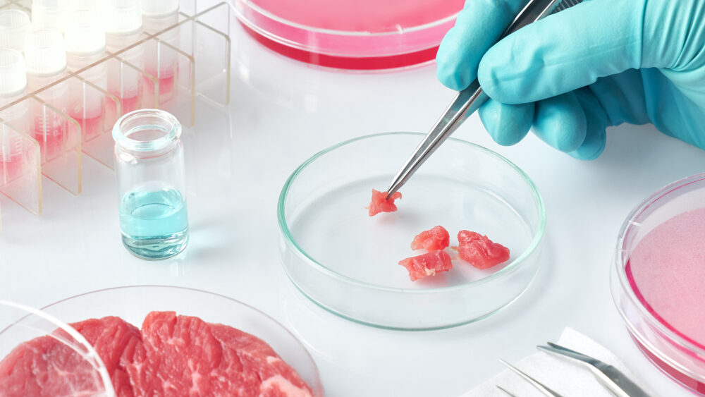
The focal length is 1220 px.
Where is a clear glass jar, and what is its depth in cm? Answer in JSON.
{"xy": [151, 184], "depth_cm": 44.4}
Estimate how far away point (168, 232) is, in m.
0.436
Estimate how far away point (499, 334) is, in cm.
41.9
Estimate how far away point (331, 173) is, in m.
0.480
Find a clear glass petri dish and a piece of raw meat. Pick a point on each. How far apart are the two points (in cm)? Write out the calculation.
Clear glass petri dish: pixel (381, 240), depth: about 45.7 cm
Piece of raw meat: pixel (480, 250), depth: about 43.9 cm
Gap in the image plane: about 3.5 cm
Depth gap = 45.7 - 43.9 = 1.8 cm
Straight-line distance = sqrt(gap in the image plane^2 + depth gap^2) = sqrt(3.5^2 + 1.8^2) = 3.9 cm
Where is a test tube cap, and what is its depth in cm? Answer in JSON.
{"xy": [45, 53], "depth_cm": 46.8}
